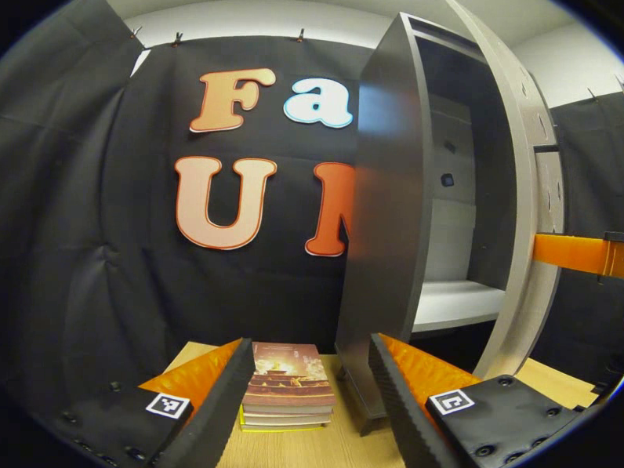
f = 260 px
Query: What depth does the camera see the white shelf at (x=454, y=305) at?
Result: 374 mm.
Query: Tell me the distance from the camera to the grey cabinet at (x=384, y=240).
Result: 403 mm.
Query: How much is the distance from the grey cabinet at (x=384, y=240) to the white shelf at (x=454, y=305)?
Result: 187 mm.
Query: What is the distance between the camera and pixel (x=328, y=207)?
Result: 716 mm.
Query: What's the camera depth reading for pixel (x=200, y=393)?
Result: 79 mm.
